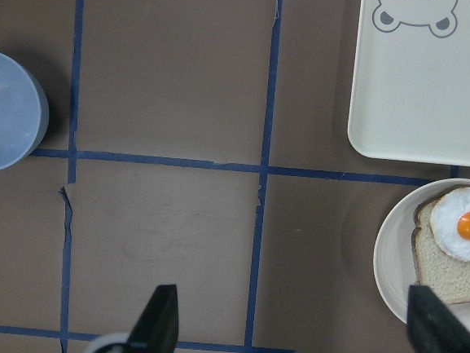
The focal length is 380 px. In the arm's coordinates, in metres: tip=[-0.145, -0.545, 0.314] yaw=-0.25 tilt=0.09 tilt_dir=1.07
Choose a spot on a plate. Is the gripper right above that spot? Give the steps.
Plate: pixel (394, 273)
Spot straight below the gripper: (267, 196)
Error right in the picture ≈ 0.160 m
Error up in the picture ≈ -0.103 m
Picture right, in the arm's axes = (cos(yaw), sin(yaw)) = (cos(-0.25), sin(-0.25)) = (0.969, -0.247)
Picture up, in the arm's axes = (-sin(yaw), cos(yaw)) = (0.247, 0.969)
Move = error right × picture right + error up × picture up = 0.160 × (0.969, -0.247) + (-0.103) × (0.247, 0.969) = (0.130, -0.139) m
Goal = tip + move = (-0.145, -0.545) + (0.130, -0.139) = (-0.015, -0.684) m
Distance to move = √(0.130² + (-0.139)²) = 0.190 m
Lined up (within 0.02 m)? 0.190 ≥ 0.02, so no
